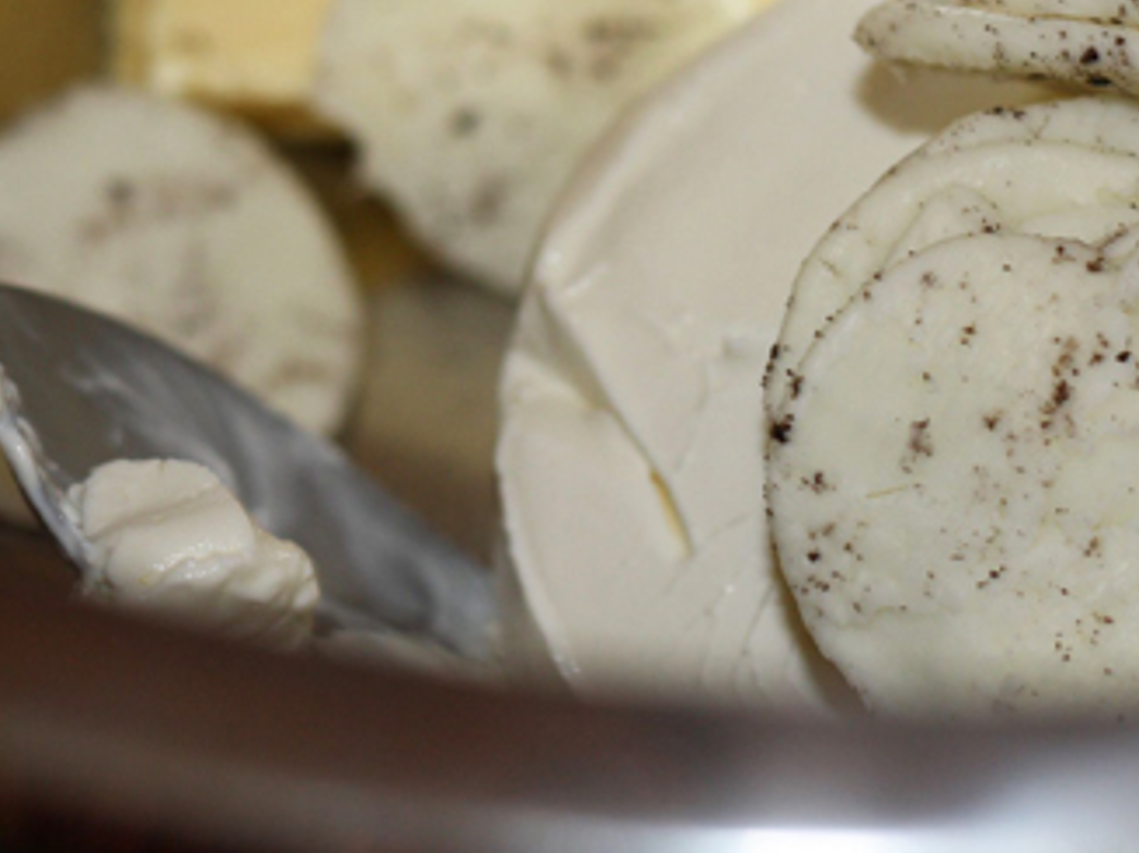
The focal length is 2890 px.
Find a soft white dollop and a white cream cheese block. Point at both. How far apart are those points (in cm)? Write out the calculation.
Soft white dollop: pixel (189, 551), depth ~ 17.6 cm
White cream cheese block: pixel (708, 322), depth ~ 19.8 cm
Gap in the image plane ~ 3.3 cm
Depth gap = 19.8 - 17.6 = 2.2 cm
Straight-line distance = sqrt(gap in the image plane**2 + depth gap**2) = sqrt(3.3**2 + 2.2**2) = 4.0 cm
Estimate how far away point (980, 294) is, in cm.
17.0
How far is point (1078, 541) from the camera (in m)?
0.169
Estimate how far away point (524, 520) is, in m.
0.199
